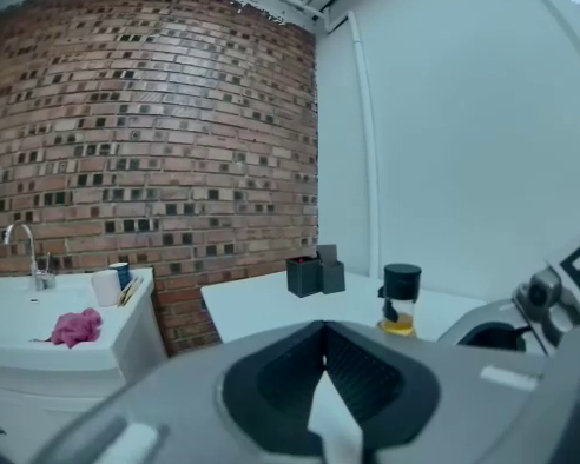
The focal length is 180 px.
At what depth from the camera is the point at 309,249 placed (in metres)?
1.00

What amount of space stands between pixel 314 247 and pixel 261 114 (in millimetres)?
769

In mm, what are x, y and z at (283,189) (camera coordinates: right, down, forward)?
(-35, -220, 898)

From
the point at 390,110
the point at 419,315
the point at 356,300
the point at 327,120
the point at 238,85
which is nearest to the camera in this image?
the point at 419,315

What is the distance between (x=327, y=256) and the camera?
60.8 cm

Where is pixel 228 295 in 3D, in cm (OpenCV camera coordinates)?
(-21.3, 21.2, 57.9)

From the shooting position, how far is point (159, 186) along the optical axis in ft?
2.05

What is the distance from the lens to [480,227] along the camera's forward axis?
0.36 meters

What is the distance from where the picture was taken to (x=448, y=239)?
0.45m

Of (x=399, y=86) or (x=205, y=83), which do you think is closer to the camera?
(x=399, y=86)

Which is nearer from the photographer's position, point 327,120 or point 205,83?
point 205,83

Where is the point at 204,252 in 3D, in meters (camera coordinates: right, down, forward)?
(-0.363, 0.086, 0.729)

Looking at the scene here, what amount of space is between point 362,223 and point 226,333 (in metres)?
0.66

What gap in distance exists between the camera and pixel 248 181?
80.6cm

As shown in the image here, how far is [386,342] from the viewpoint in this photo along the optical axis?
0.212 feet

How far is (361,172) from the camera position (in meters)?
0.74

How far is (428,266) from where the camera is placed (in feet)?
1.65

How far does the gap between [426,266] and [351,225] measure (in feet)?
1.24

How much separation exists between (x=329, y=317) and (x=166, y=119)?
933 mm

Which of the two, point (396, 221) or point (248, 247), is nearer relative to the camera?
point (396, 221)

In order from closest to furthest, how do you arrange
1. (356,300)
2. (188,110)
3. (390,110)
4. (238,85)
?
1. (356,300)
2. (390,110)
3. (188,110)
4. (238,85)

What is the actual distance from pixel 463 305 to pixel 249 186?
0.92 m

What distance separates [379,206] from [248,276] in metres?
0.66
